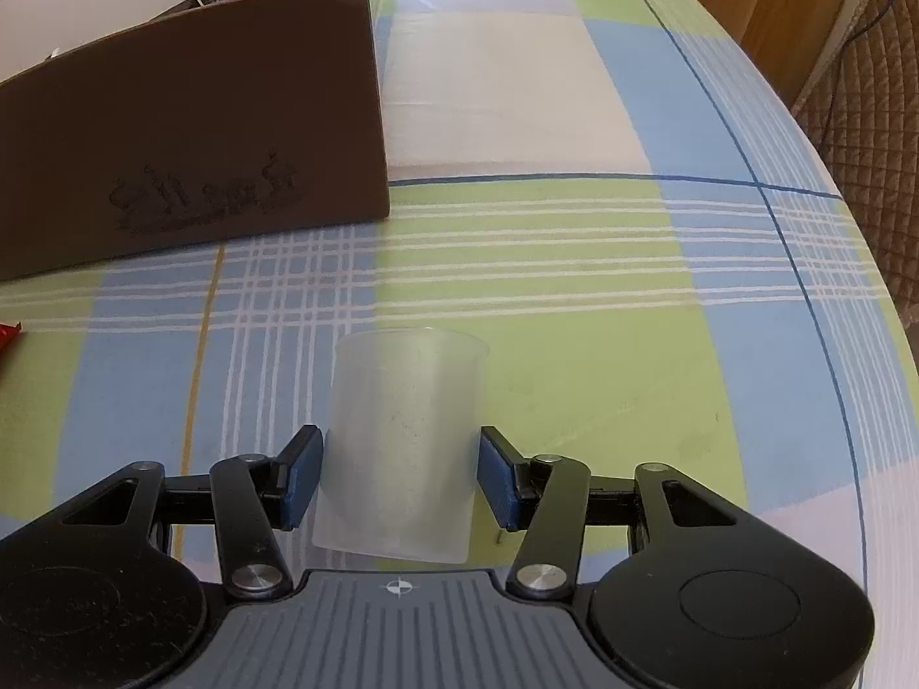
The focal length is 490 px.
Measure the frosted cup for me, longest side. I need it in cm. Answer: approx. 6.0 cm
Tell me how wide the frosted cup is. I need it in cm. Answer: approx. 4.0 cm
